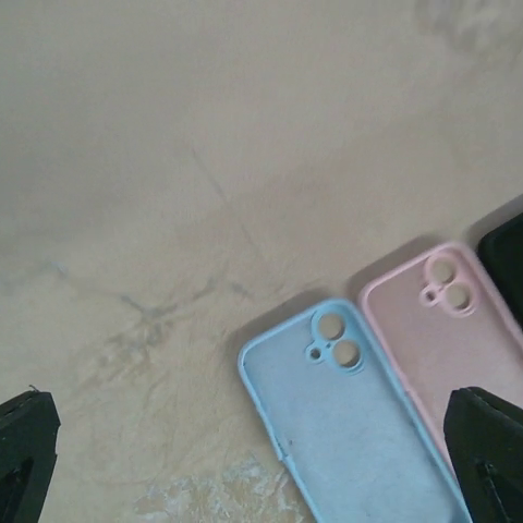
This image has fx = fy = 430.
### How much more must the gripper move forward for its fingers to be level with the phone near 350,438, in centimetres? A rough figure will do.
10

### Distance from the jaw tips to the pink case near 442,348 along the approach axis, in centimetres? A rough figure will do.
13

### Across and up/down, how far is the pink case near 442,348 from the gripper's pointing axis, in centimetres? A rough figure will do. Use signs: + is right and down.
(11, 8)

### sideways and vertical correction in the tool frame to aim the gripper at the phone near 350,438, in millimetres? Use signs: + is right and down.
(57, 121)

